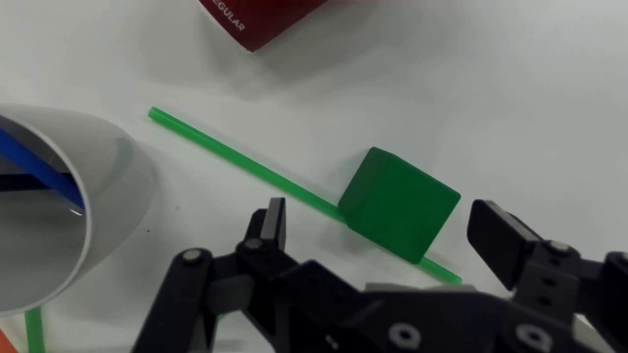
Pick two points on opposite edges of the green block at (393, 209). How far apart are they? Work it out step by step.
Real size ≈ 4.9 cm
Opposite edges: (374, 241), (418, 168)
Size in the image = sqrt((418 - 374)^2 + (241 - 168)^2) = 85 px
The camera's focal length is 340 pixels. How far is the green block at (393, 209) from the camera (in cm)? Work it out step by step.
Distance = focal length * real size / size in the image = 340 * 4.9 / 85 = 19.6 cm
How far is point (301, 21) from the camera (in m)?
0.22
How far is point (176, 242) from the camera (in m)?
0.24
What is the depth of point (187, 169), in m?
0.23
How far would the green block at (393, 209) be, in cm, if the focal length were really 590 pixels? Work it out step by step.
Distance = focal length * real size / size in the image = 590 * 4.9 / 85 = 34.0 cm
